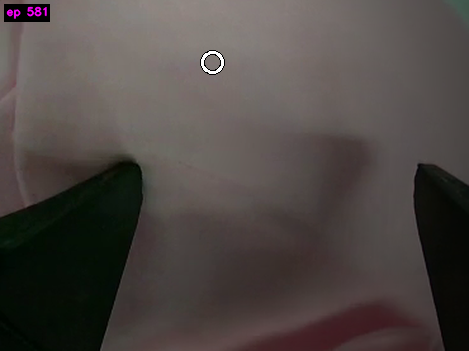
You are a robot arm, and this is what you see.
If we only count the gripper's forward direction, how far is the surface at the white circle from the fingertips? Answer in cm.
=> Something like 2.3cm.
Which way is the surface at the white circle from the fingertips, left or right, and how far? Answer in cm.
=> Close to 1.8cm left.
